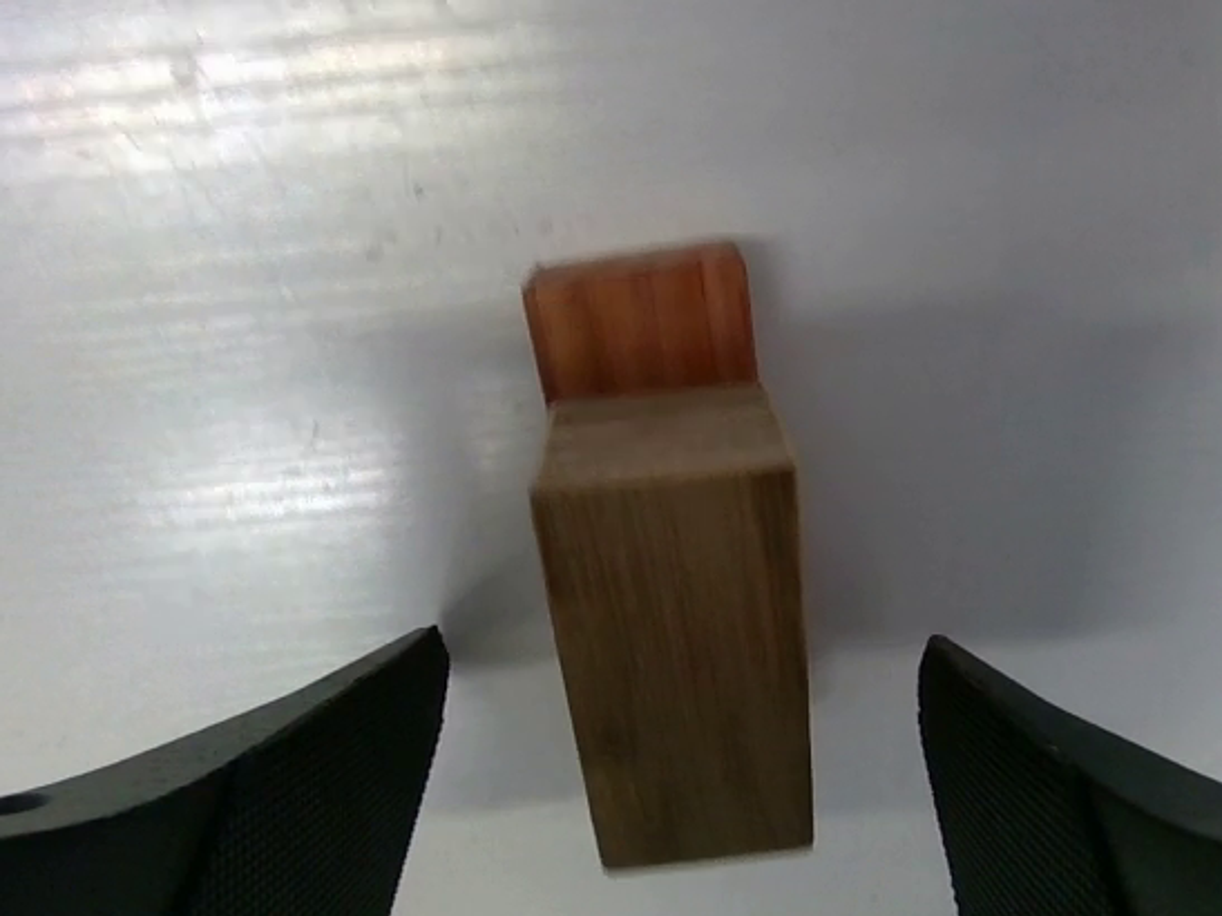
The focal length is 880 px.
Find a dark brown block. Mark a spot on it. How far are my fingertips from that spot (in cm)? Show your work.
Where the fingertips would meet: at (676, 646), depth: about 14.9 cm
Dark brown block: at (662, 492), depth: about 9.4 cm
Forward = object depth - fingertip depth = 9.4 - 14.9 = -5.5 cm
Right of the fingertips: about 0.1 cm
Down from the fingertips: about -2.3 cm
Straight-line distance = sqrt(forward^2 + right^2 + down^2) = sqrt((-5.5)^2 + 0.1^2 + (-2.3)^2) = 6.0 cm
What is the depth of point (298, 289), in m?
0.124
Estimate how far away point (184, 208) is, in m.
0.118
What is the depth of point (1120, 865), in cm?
7.5
